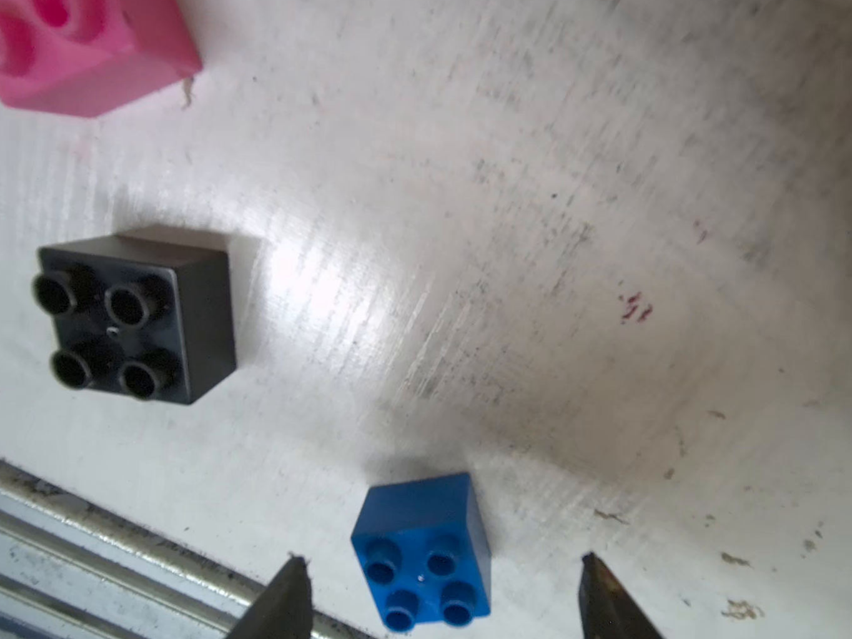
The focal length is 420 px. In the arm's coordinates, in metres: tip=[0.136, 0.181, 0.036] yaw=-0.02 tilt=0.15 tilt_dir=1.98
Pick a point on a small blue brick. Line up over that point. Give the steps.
Small blue brick: pixel (424, 551)
Spot straight below the gripper: (452, 540)
Offset right in the image ≈ -0.007 m
Offset up in the image ≈ -0.003 m
Image right, in the arm's axes = (cos(yaw), sin(yaw)) = (cos(-0.02), sin(-0.02)) = (1.000, -0.020)
Image up, in the arm's axes = (-sin(yaw), cos(yaw)) = (0.020, 1.000)
Move = offset right × image right + offset up × image up = -0.007 × (1.000, -0.020) + (-0.003) × (0.020, 1.000) = (-0.007, -0.003) m
Goal = tip + move = (0.136, 0.181) + (-0.007, -0.003) = (0.129, 0.178) m
Length of the move = √((-0.007)² + (-0.003)²) = 0.008 m
Lined up before the move (within 0.02 m)? 0.008 < 0.02, so yes
